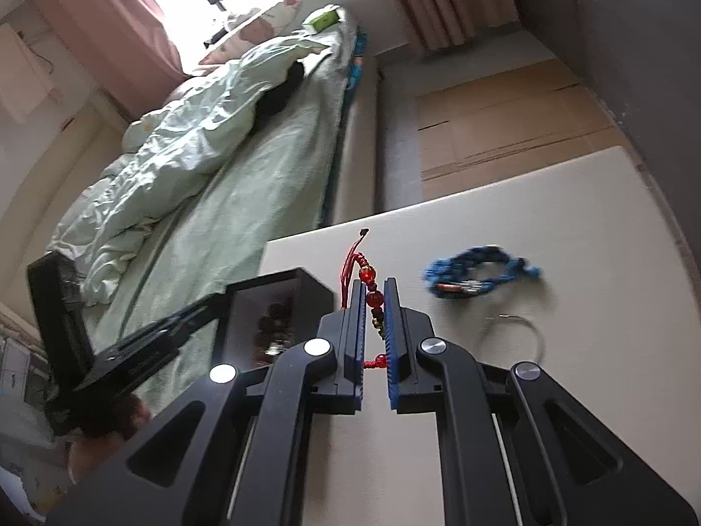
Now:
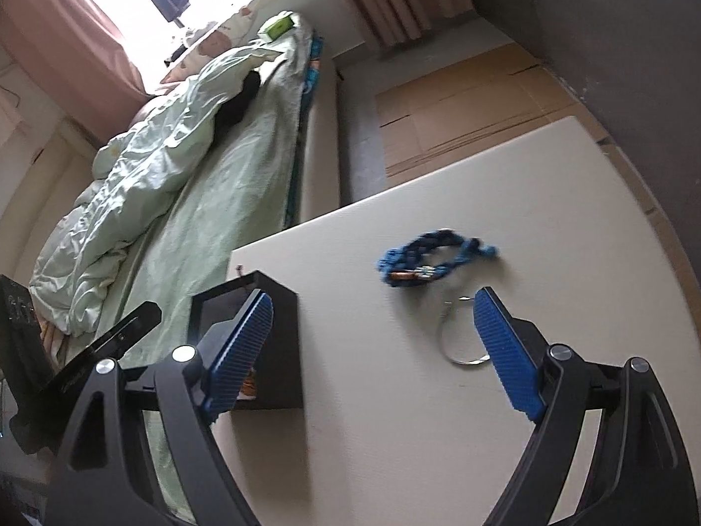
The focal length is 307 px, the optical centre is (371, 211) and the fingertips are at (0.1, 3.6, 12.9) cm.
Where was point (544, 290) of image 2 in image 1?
[579, 315]
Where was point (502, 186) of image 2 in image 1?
[548, 209]
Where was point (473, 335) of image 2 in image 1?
[510, 352]
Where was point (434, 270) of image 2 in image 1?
[481, 285]
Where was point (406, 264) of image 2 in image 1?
[453, 277]
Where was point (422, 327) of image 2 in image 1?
[461, 340]
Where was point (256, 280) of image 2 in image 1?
[298, 277]
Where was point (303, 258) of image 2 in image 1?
[343, 257]
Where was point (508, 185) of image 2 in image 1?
[555, 208]
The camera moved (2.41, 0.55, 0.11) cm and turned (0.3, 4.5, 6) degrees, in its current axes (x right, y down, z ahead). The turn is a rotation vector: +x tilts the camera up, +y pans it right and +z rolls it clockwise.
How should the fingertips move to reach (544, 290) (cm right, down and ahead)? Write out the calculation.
Match in image 1: (579, 315)
Lens distortion: too large to triangulate
Depth ~ 19.1 cm
Right of the camera ~ 12.6 cm
Down from the camera ~ 5.7 cm
Offset = (right, down, depth) - fingertips = (12.6, 5.7, 19.1) - (0.1, 3.6, 12.9) = (12.5, 2.1, 6.2) cm
Between the fingers? no
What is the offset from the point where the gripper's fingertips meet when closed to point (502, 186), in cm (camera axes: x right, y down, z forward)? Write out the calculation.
Match in image 1: (548, 209)
Lens distortion: too large to triangulate
Depth ~ 25.5 cm
Right of the camera ~ 11.6 cm
Down from the camera ~ -2.2 cm
Offset = (right, down, depth) - fingertips = (11.6, -2.2, 25.5) - (0.1, 3.6, 12.9) = (11.5, -5.8, 12.6) cm
Between the fingers? no
